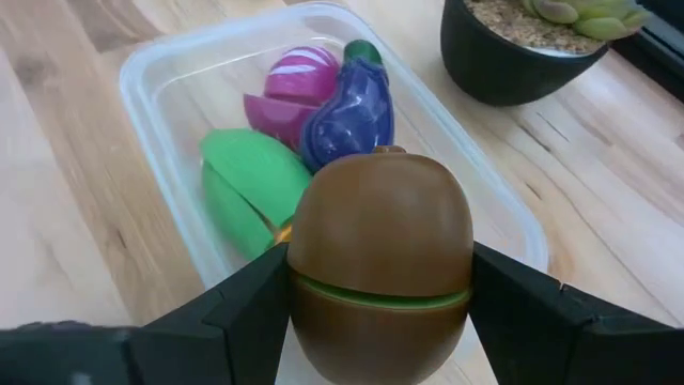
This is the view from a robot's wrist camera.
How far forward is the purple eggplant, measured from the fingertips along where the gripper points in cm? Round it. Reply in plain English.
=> Ignoring sideways offset, the purple eggplant is ahead of the fingertips along the approach axis by 5 cm.
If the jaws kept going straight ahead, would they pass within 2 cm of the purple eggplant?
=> no
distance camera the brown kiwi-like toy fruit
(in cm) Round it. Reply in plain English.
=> The brown kiwi-like toy fruit sits 8 cm from the camera.
